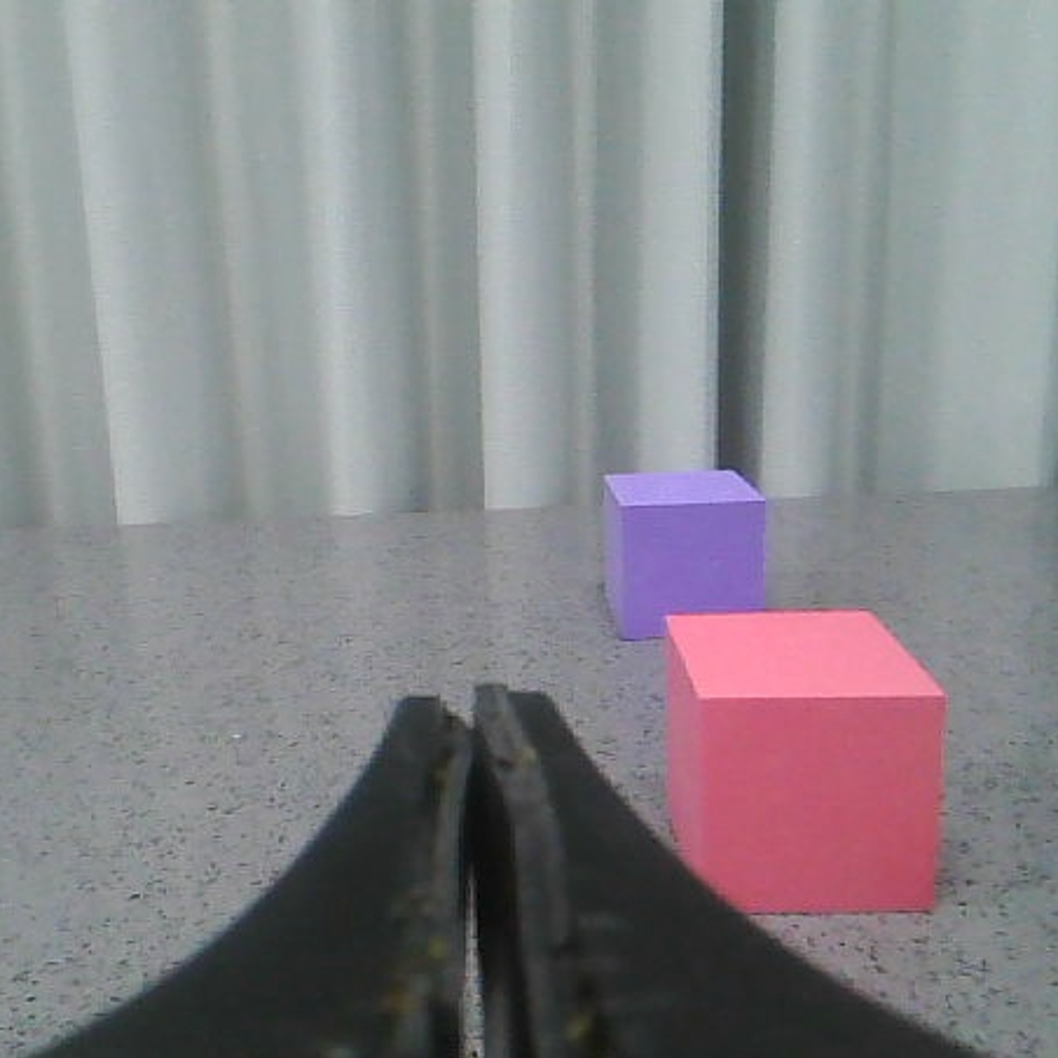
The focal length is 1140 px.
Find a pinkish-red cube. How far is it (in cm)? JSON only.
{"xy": [806, 719], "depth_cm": 28.6}
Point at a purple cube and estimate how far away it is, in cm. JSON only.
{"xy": [686, 532], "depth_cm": 48.2}
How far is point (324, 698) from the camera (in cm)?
44.7
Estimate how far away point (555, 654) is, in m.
0.482
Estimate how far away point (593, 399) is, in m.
0.741
